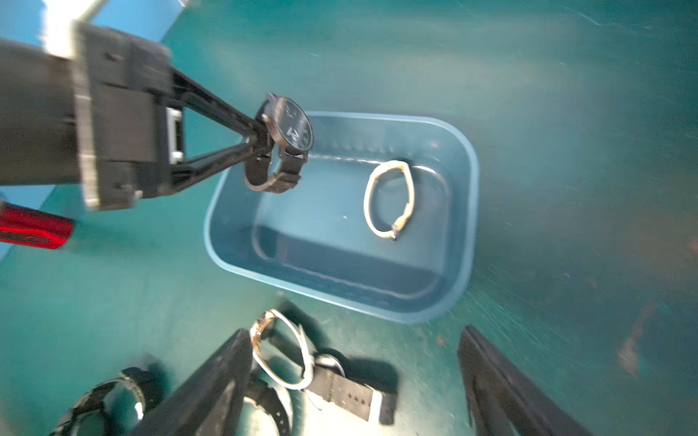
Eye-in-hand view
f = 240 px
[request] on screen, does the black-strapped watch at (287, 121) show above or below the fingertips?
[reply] above
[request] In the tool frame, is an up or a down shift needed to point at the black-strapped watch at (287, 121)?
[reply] up
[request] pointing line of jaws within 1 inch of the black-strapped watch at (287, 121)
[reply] no
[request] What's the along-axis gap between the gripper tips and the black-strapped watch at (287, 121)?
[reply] about 12.4 centimeters
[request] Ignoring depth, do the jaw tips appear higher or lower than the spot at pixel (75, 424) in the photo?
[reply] higher
